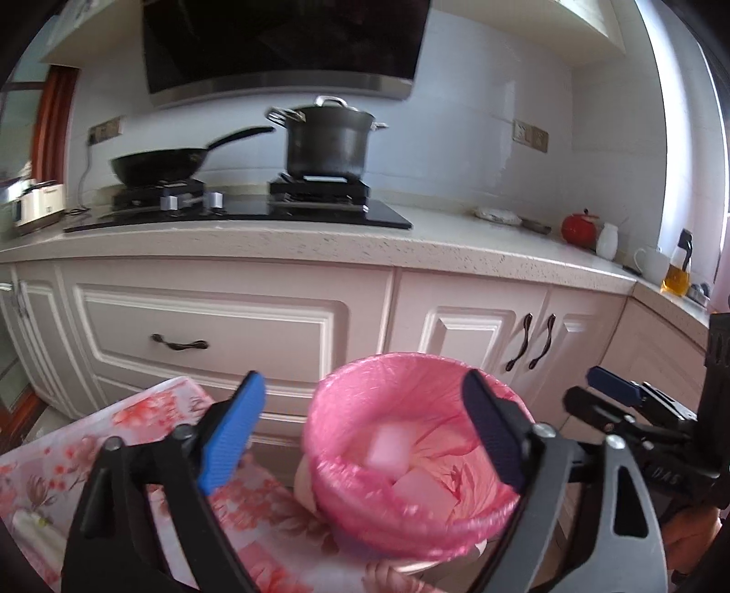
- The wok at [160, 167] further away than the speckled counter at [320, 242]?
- Yep
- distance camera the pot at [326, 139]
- 51.0 centimetres
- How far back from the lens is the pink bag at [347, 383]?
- 31.3 centimetres
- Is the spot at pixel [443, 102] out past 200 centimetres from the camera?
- Nope
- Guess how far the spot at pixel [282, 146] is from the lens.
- 81.6 centimetres
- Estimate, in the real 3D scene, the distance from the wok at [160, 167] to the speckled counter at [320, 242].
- 51.5 centimetres
